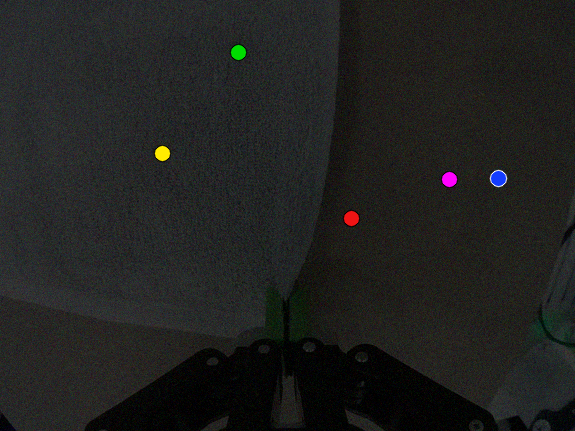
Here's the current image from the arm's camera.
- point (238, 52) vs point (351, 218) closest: point (238, 52)
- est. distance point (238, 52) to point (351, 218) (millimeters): 89
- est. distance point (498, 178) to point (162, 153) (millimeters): 163
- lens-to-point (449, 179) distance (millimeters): 139
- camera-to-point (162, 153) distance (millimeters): 142
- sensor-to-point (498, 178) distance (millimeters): 137
